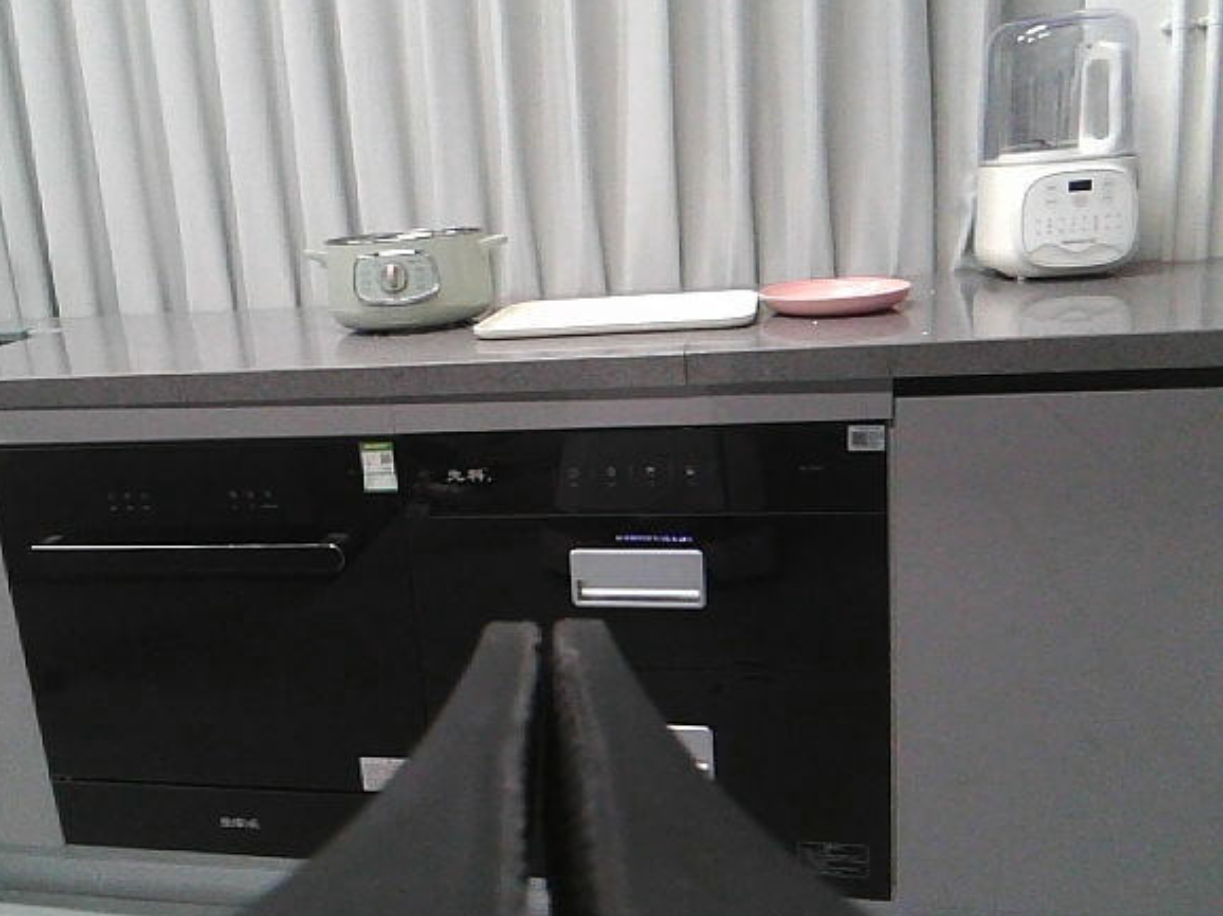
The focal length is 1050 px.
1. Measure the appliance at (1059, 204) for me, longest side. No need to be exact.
Approximately 37 centimetres.
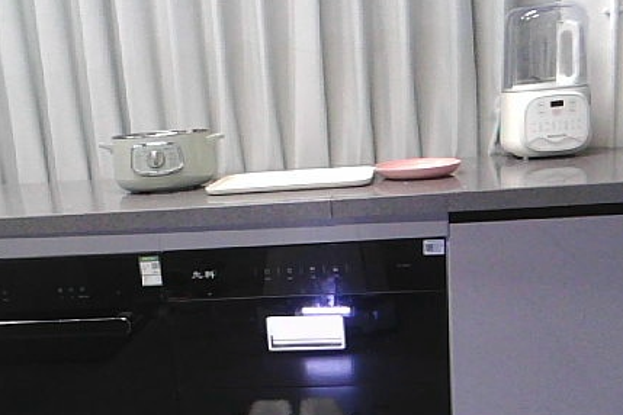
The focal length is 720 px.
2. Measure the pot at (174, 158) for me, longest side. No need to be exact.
Approximately 24 centimetres.
